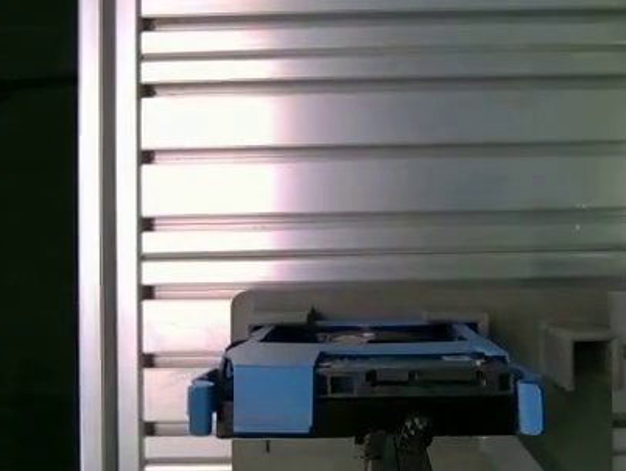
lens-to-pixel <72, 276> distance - 46 inches
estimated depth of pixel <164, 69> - 15 inches
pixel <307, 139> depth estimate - 14 inches
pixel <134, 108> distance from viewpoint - 15 inches
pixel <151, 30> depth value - 15 inches
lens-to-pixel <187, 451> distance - 14 inches
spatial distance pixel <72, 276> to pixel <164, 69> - 35 inches
